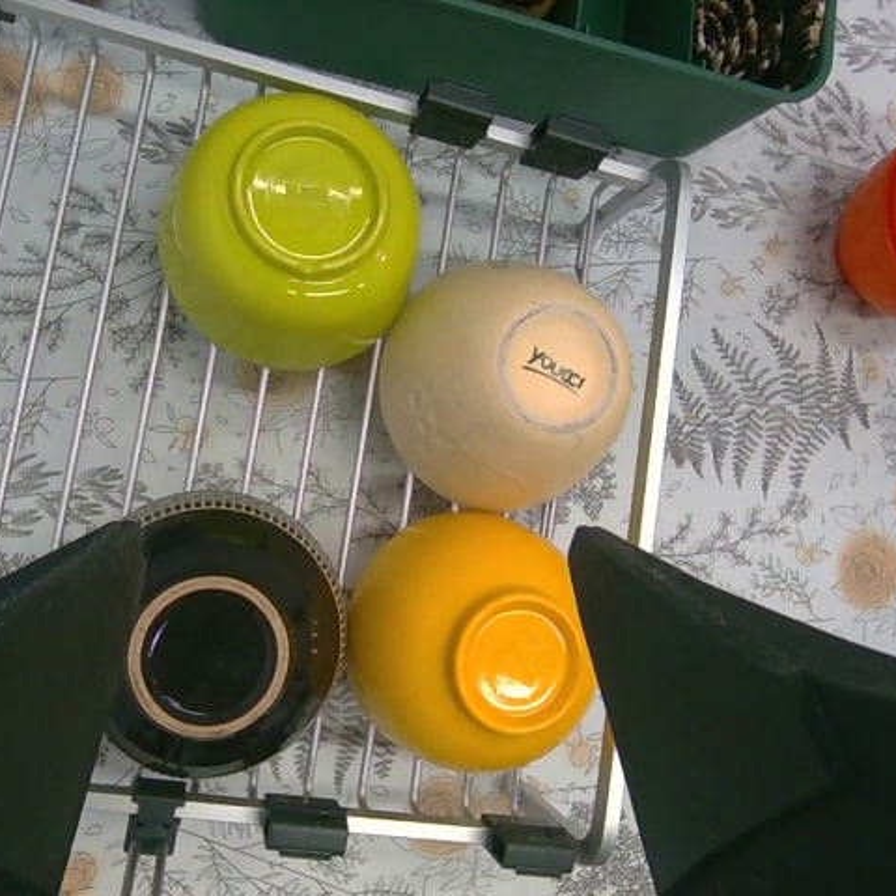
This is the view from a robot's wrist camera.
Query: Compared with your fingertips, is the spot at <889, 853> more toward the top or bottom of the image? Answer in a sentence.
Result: The spot at <889, 853> is nearer the bottom of the image than the fingertips.
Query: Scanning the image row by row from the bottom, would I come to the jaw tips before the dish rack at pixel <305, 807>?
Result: No.
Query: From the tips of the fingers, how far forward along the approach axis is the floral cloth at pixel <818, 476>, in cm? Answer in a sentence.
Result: Projected onto the approach axis, the distance from the fingertips to the floral cloth at pixel <818, 476> comes to 18.2 cm.
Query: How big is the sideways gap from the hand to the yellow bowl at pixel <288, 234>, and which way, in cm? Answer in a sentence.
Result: I need to move sideways to line up with the yellow bowl at pixel <288, 234>, and the move is 2.7 cm to the left.
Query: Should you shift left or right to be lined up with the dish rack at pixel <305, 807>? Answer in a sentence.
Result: The dish rack at pixel <305, 807> lies to the gripper's left.
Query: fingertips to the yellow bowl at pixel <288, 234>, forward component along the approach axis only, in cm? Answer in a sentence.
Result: Along the tool axis, the yellow bowl at pixel <288, 234> sits beyond the tool tip by 15.1 cm.
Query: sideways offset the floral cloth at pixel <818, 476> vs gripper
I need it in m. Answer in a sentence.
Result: The lateral move that lines the hand up with the floral cloth at pixel <818, 476> is 0.267 m to the right.
